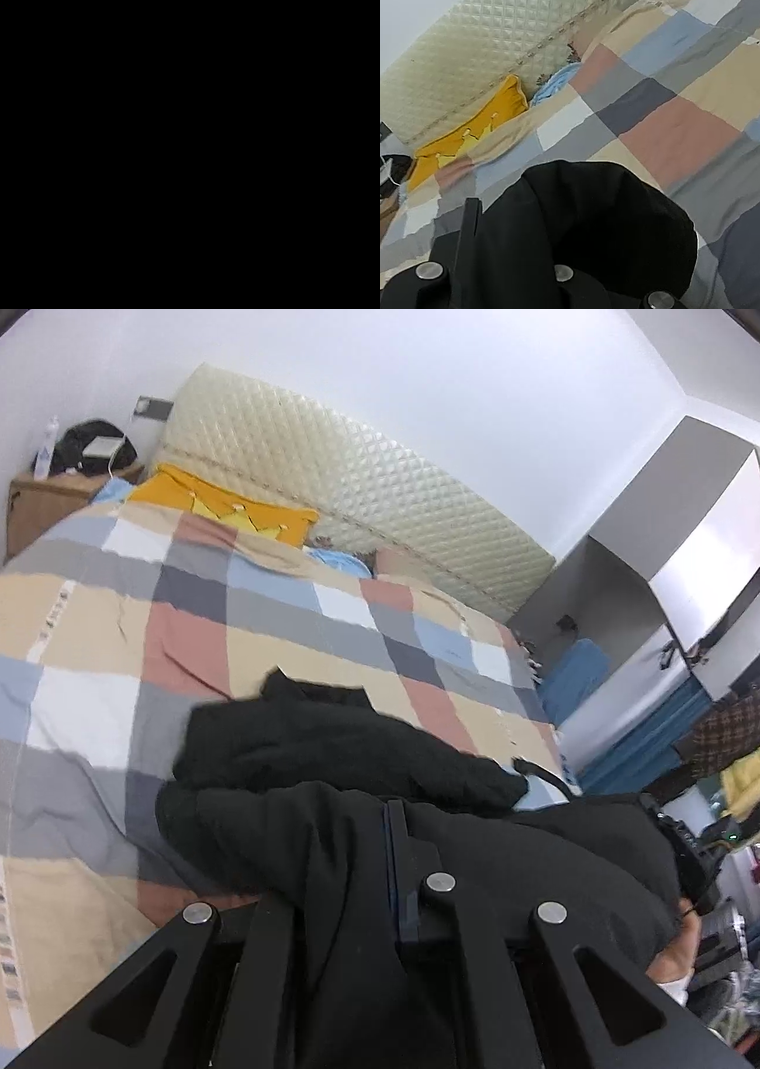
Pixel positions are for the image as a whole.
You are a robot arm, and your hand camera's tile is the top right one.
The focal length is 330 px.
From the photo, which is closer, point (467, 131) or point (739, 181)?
point (739, 181)

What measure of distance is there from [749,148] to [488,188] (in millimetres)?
734

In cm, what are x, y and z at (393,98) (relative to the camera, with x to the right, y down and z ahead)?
(-84.2, -26.6, 141.7)

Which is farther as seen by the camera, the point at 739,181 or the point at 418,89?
the point at 418,89

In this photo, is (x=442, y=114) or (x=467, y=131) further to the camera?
(x=442, y=114)

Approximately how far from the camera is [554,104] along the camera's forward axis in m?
1.126

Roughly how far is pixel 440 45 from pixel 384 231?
0.961 meters

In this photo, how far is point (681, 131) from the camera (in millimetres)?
650

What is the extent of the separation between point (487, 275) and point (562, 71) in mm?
1248

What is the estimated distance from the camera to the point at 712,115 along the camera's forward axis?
24.45 inches

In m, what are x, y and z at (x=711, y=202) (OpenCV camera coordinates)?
(0.223, 0.078, 0.480)

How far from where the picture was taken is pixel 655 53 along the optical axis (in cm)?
91.4

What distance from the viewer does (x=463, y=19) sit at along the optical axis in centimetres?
126.0

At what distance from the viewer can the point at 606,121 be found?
85.2 centimetres

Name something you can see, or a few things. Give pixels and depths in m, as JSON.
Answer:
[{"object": "checked bed", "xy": [738, 90], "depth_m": 0.615}]

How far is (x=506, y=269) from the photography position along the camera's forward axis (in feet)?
0.271

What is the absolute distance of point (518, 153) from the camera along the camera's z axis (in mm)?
1035

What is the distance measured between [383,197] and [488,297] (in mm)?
1726
